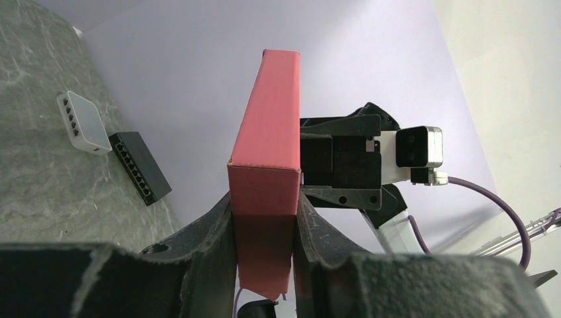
Could you estimate how far the spot at x=421, y=98 is from the camera (cm)? Leave out the unit.
Answer:
81.7
The spot at x=38, y=303 and the spot at x=538, y=37: which one is nearer to the camera?
Answer:
spot at x=38, y=303
Report the depth value at the spot at x=259, y=273. I need it in cm. Leave out the unit.
Answer:
13.5
How far from the spot at x=259, y=273 is the spot at x=31, y=124 (cm)? Leave out the unit.
Answer:
43.8
How far away from the viewer does the spot at x=468, y=98 sit (cm)? Leave out the unit.
Answer:
88.2
Is it the spot at x=31, y=124 or the spot at x=386, y=15 that's closer to the camera?
Answer:
spot at x=31, y=124
Give me the direct distance from the spot at x=386, y=15 to the spot at x=538, y=37. I need it in cm. Leave out the unit.
Answer:
52.3
